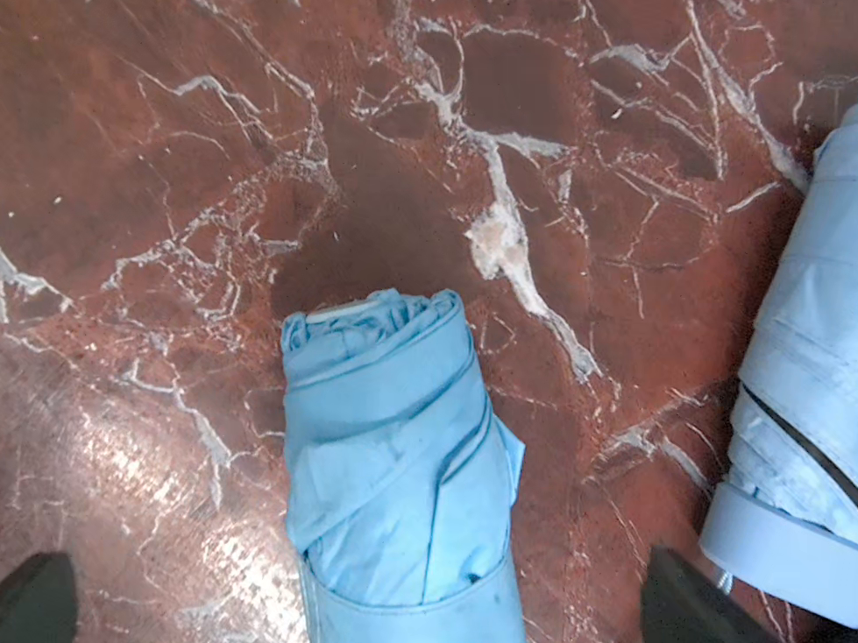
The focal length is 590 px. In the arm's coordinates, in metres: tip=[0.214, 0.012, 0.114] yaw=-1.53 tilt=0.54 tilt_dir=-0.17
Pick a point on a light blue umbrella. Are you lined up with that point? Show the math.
Light blue umbrella: at (401, 455)
Spot straight below the gripper: (324, 463)
Offset right in the picture ~ 0.019 m
Offset up in the picture ~ 0.002 m
Picture right, in the arm's axes = (cos(yaw), sin(yaw)) = (cos(-1.53), sin(-1.53)) = (0.041, -0.999)
Picture up, in the arm's axes = (-sin(yaw), cos(yaw)) = (0.999, 0.041)
Move = offset right * picture right + offset up * picture up = 0.019 * (0.041, -0.999) + 0.002 * (0.999, 0.041) = (0.003, -0.019) m
New position = tip + move = (0.214, 0.012) + (0.003, -0.019) = (0.217, -0.007) m
Length of the move = sqrt(0.003**2 + (-0.019)**2) = 0.019 m
Lined up (within 0.02 m)? 0.019 < 0.02, so yes
